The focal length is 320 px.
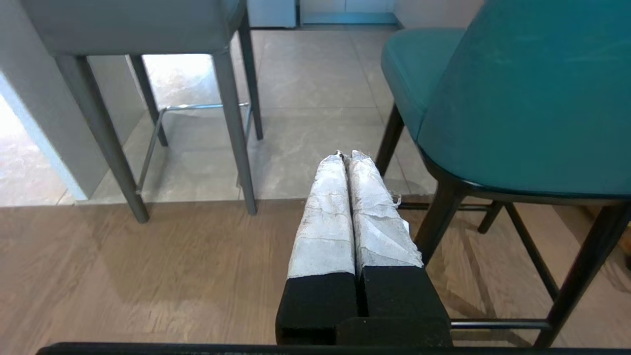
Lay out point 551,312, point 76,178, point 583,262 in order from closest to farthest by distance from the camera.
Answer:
point 583,262
point 551,312
point 76,178

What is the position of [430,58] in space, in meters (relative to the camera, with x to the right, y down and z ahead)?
(0.181, -0.194, 0.500)

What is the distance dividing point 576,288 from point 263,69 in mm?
1722

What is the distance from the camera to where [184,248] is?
3.147ft

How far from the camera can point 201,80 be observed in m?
1.75

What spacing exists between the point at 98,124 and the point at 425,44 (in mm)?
763

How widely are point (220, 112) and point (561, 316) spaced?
143.4 cm

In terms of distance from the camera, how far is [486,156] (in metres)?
0.35

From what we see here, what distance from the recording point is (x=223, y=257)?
0.94 meters

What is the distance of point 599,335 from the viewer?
796 millimetres

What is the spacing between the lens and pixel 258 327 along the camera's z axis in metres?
0.81

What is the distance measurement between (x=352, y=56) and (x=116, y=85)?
4.383 feet

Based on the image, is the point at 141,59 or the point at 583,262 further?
the point at 141,59

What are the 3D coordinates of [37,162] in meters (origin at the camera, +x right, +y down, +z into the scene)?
(-1.070, -0.073, 1.219)

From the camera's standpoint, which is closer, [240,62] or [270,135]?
[270,135]

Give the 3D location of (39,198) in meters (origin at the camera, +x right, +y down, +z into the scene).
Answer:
(-0.946, 0.058, 1.085)

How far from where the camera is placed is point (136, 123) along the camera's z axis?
4.671 feet

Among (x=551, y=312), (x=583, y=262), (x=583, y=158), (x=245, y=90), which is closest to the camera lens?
(x=583, y=158)

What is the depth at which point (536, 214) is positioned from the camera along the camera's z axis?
1.07m

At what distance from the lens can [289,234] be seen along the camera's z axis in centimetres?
101.4

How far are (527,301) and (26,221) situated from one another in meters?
1.52

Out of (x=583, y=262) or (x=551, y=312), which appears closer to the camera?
(x=583, y=262)

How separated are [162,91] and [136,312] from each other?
120.8cm
